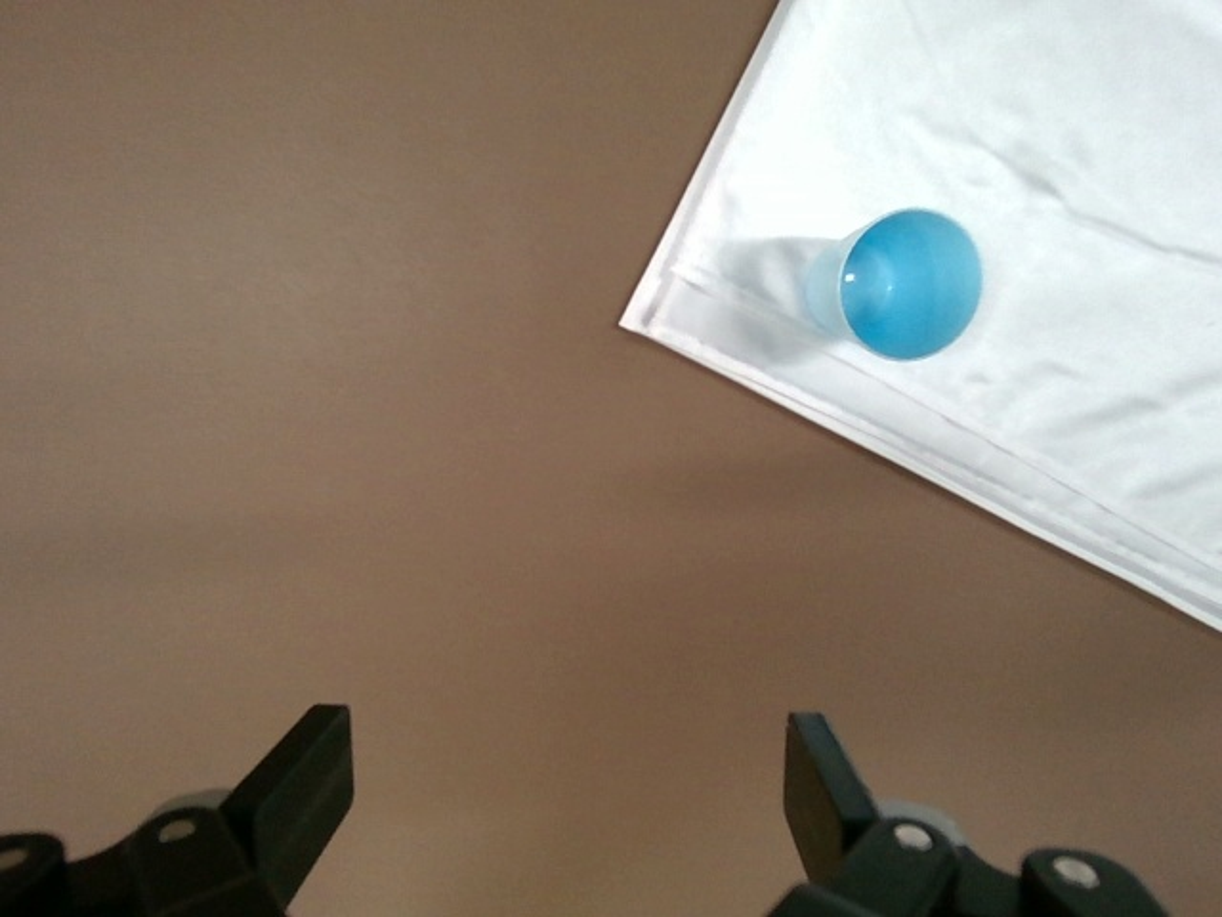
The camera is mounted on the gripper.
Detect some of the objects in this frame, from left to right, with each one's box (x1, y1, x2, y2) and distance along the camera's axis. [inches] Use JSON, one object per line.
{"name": "white cloth", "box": [622, 0, 1222, 629], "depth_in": 17.5}
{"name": "blue cup", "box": [804, 210, 981, 359], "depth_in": 16.9}

